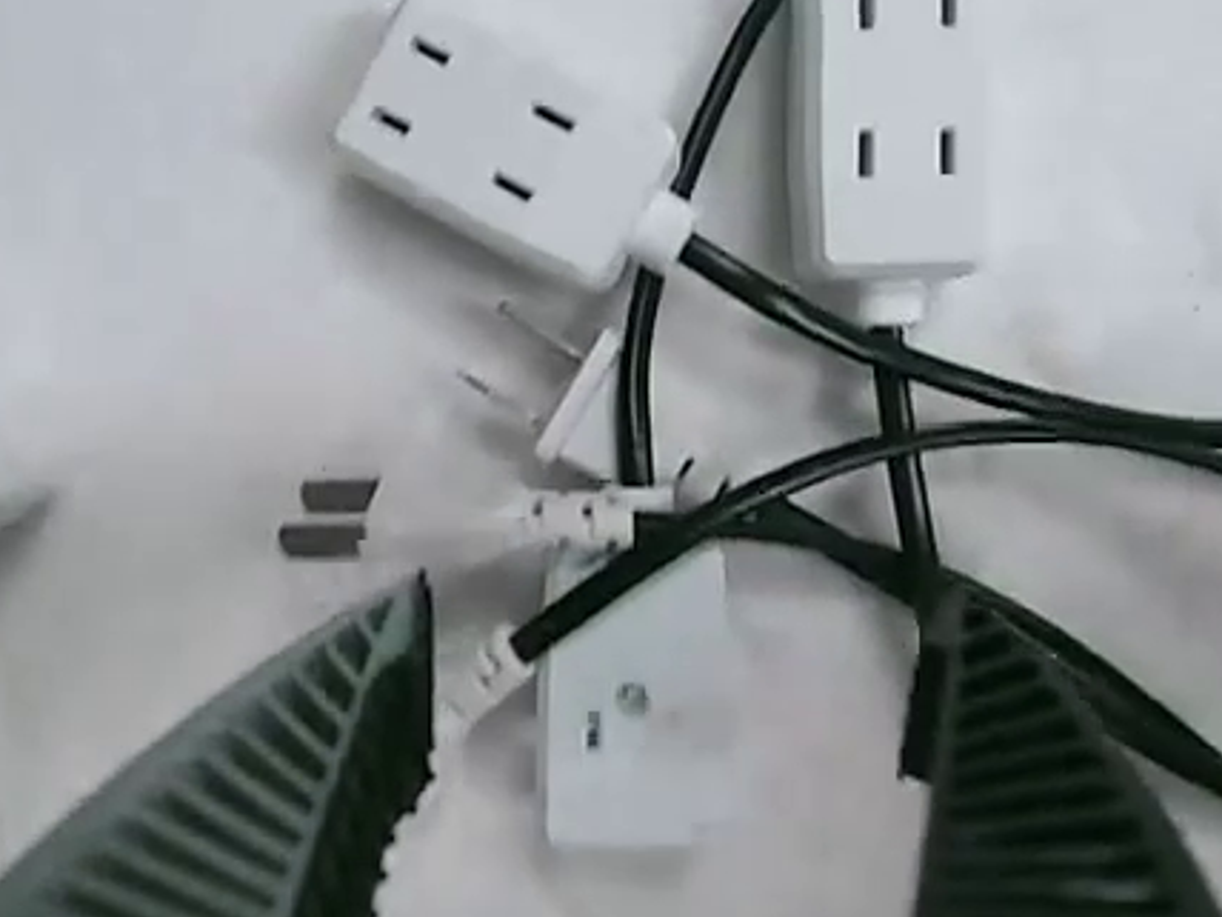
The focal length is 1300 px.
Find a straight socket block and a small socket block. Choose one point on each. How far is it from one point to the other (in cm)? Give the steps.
Straight socket block: pixel (889, 112), depth ≈ 19.1 cm
Small socket block: pixel (620, 721), depth ≈ 19.4 cm
Gap in the image plane ≈ 9.8 cm
Depth gap = 19.4 − 19.1 = 0.3 cm
Straight-line distance = √(gap in the image plane² + depth gap²) = √(9.8² + 0.3²) = 9.8 cm
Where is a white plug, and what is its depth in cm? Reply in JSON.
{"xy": [566, 398], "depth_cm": 19.5}
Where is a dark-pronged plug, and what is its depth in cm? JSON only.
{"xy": [332, 541], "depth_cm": 20.6}
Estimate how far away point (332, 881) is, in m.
0.10
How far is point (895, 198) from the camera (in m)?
0.19
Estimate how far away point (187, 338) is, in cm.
20.4
